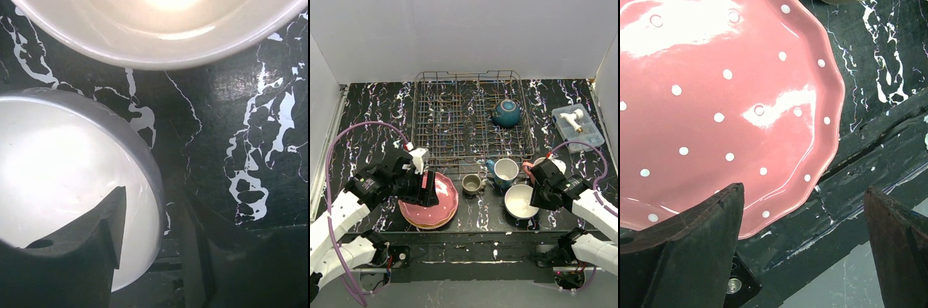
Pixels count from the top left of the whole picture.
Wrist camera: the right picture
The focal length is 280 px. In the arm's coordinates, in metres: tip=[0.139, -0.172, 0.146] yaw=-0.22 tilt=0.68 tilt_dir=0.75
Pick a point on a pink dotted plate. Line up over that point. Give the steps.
Pink dotted plate: pixel (687, 109)
Spot straight below the gripper: (760, 147)
Offset right in the image: about -0.050 m
Offset up in the image: about 0.035 m
Image right, in the arm's axes = (cos(yaw), sin(yaw)) = (cos(-0.22), sin(-0.22)) = (0.976, -0.218)
Image up, in the arm's axes = (-sin(yaw), cos(yaw)) = (0.218, 0.976)
Move = offset right * image right + offset up * image up = -0.050 * (0.976, -0.218) + 0.035 * (0.218, 0.976) = (-0.041, 0.045) m
New position = tip + move = (0.139, -0.172) + (-0.041, 0.045) = (0.098, -0.127) m
Length of the move = sqrt((-0.041)^2 + 0.045^2) = 0.061 m
Lined up already (within 0.02 m)? 0.061 >= 0.02, so no
